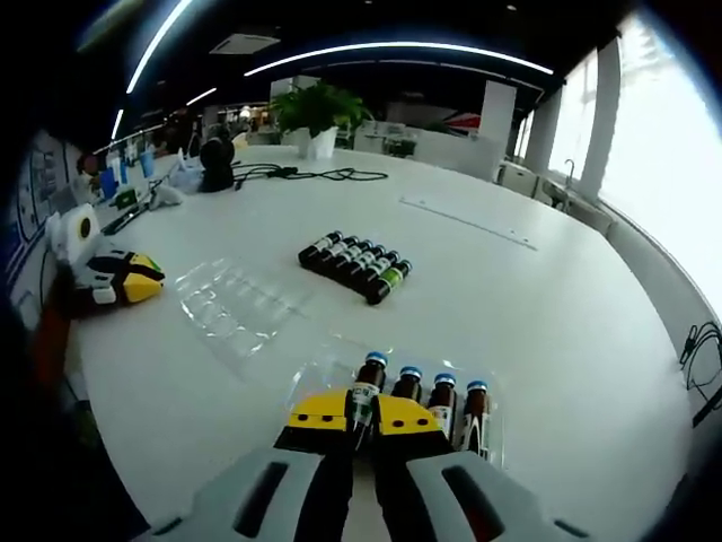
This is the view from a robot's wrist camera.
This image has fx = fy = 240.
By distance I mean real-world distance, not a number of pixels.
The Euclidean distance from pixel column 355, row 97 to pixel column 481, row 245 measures 731 mm.
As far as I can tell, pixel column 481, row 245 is 356 mm from the camera.
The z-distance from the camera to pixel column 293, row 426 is 75 mm.
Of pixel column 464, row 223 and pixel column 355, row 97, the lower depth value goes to pixel column 464, row 223.
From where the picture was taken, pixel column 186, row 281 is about 221 mm away.
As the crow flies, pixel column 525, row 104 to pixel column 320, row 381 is 6627 mm.
